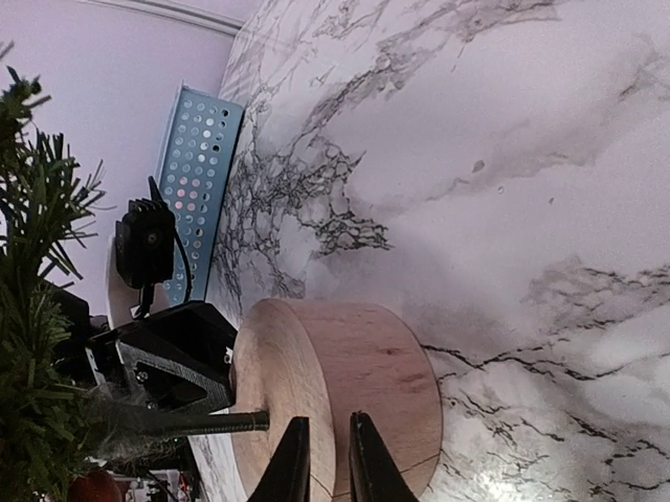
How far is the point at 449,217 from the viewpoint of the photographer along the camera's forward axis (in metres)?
0.134

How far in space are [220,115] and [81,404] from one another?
1.221ft

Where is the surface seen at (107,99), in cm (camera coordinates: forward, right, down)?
(55.6, -41.3, -28.1)

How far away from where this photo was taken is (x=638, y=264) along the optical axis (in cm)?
7.1

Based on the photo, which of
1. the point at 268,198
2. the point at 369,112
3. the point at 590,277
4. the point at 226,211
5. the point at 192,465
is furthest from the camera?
the point at 192,465

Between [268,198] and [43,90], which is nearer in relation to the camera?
[268,198]

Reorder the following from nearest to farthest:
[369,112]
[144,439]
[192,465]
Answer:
1. [144,439]
2. [369,112]
3. [192,465]

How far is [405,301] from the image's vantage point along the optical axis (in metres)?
0.148

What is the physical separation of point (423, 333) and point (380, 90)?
12.8cm

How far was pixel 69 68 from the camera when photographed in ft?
1.657

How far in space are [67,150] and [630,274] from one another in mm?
752

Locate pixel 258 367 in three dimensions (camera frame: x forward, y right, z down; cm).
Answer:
(14.9, -2.9, 5.2)

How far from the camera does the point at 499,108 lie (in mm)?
116

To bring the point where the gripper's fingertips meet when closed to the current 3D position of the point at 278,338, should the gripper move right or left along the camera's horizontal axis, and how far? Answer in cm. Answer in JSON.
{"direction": "left", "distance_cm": 1.9}

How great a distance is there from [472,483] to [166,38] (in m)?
0.790

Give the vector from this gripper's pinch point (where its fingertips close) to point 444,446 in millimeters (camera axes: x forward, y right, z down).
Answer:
(23, 43, 22)

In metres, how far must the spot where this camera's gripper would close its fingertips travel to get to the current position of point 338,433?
0.005

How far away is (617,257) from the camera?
0.077 m

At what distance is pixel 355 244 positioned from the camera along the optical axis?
185 millimetres

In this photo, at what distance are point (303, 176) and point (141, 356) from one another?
15.9 cm

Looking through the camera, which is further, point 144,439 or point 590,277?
point 144,439

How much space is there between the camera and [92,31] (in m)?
0.511

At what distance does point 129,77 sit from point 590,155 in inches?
28.72

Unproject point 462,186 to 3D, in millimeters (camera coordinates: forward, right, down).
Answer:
(130, 52, -24)

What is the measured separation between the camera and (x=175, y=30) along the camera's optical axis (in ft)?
1.939

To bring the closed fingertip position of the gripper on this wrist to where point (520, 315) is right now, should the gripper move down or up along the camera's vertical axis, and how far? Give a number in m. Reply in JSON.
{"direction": "up", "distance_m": 0.031}

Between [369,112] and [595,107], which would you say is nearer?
[595,107]
